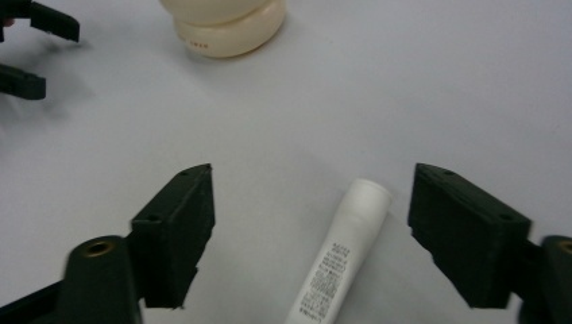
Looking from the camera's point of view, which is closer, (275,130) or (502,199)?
(502,199)

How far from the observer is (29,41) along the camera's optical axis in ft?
1.11

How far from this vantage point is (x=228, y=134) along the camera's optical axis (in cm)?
21.6

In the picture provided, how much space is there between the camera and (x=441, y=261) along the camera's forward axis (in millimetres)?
82

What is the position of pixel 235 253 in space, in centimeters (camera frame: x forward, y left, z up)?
(16.9, 2.9, -5.3)

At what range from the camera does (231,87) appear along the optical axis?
24.1 centimetres

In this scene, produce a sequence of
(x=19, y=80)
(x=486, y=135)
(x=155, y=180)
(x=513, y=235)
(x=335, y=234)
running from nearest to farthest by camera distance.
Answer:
(x=513, y=235) → (x=335, y=234) → (x=486, y=135) → (x=155, y=180) → (x=19, y=80)

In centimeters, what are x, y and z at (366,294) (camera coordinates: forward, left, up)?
(14.8, -4.1, -6.7)

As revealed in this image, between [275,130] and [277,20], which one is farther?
[277,20]

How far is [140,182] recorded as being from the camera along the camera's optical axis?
0.21m

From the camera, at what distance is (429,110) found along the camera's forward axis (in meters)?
0.20

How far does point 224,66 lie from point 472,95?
19.4 centimetres

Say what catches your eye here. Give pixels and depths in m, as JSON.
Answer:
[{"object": "white tube", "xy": [340, 254], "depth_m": 0.139}]

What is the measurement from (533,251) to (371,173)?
119 mm

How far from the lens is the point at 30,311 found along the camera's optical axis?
58mm

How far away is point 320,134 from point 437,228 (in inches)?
5.02

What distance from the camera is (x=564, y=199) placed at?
156 millimetres
